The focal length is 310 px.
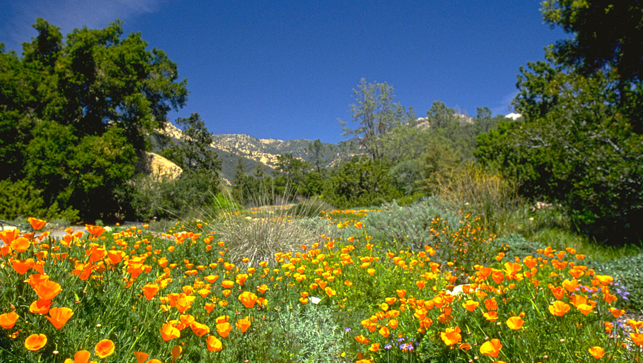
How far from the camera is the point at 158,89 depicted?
53.1 feet

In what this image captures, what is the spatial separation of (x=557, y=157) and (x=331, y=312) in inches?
250

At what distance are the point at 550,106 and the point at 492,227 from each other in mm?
9787

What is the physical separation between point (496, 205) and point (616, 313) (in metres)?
5.79

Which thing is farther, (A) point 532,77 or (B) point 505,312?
(A) point 532,77

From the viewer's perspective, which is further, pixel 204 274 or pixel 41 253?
pixel 204 274

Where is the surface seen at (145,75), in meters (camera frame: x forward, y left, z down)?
(16.18, 9.17, -5.51)

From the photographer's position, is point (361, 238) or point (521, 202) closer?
point (361, 238)

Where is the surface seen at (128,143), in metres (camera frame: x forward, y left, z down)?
(12.92, 8.07, -1.57)

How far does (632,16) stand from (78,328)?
1023 cm

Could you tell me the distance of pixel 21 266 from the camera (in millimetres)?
1100

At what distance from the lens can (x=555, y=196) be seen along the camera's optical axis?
743 centimetres

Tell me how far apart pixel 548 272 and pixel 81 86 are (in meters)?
16.7

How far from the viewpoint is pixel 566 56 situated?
425 inches

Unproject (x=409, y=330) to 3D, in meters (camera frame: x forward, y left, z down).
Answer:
(1.87, -0.52, 0.89)

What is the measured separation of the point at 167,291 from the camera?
2.15 m

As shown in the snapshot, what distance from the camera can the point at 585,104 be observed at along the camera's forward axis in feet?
20.7

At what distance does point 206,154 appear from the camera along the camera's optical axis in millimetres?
28211

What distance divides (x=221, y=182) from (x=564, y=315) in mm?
6161

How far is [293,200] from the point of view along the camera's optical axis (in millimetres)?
6168

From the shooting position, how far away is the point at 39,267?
3.79ft

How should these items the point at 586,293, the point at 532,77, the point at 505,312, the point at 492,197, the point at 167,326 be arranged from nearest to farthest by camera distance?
the point at 167,326 → the point at 505,312 → the point at 586,293 → the point at 492,197 → the point at 532,77

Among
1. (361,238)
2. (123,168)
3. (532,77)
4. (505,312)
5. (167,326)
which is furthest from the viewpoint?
(532,77)
